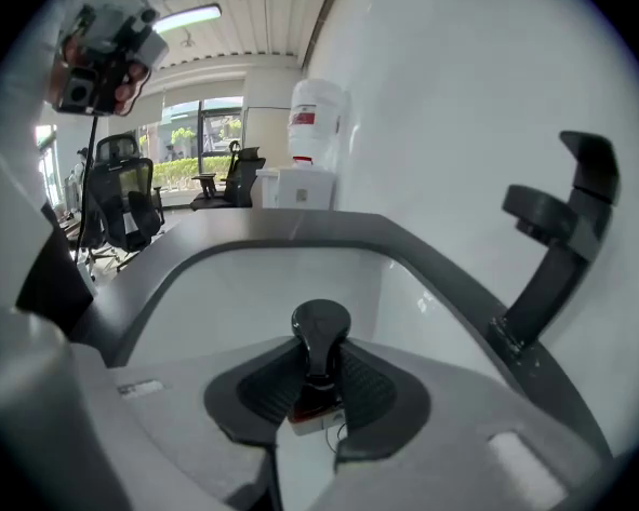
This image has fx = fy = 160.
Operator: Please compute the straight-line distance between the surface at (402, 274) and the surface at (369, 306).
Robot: Best guess: 0.071 m.
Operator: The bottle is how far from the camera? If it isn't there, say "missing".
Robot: 0.103 m, roughly.
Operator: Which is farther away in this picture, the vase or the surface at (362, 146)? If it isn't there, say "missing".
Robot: missing
